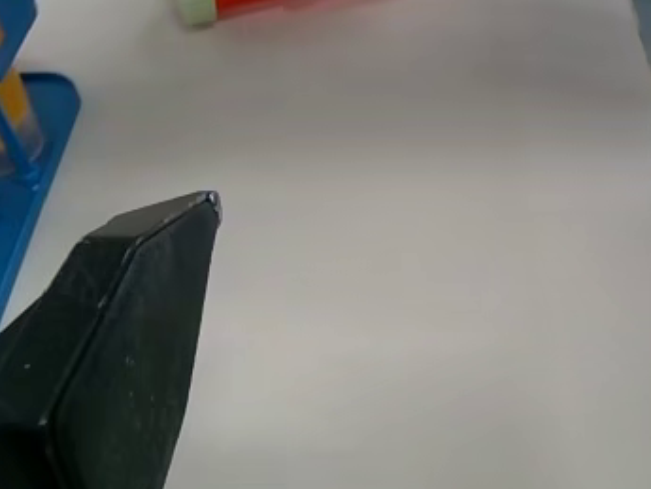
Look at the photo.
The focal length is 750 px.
the point at x=519, y=48 depth value = 28.1 centimetres
the point at x=19, y=10 depth estimate = 23.8 centimetres
the point at x=153, y=408 compared to the point at x=499, y=289, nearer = the point at x=153, y=408
closer: the point at x=406, y=2 or the point at x=148, y=361 = the point at x=148, y=361
the point at x=153, y=408 to the point at x=519, y=48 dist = 24.0 centimetres
the point at x=584, y=33 depth value = 28.5 centimetres
